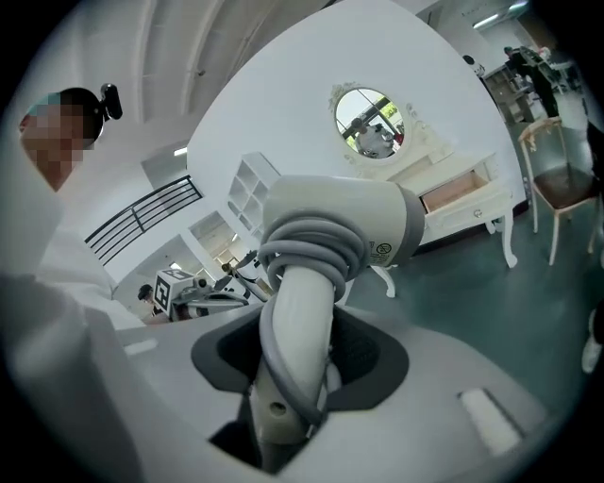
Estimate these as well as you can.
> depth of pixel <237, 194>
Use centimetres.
181.7 cm
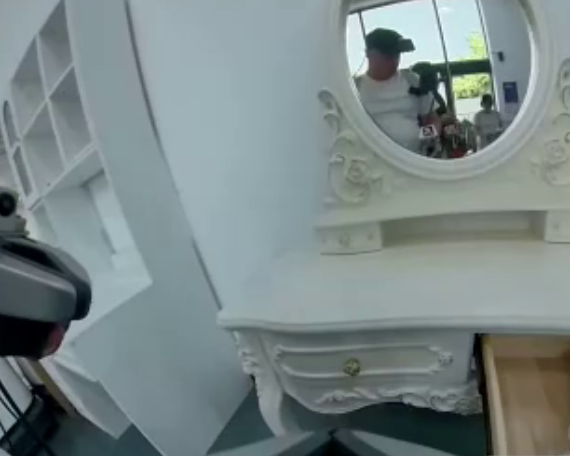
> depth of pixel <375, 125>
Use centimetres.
72.5 cm
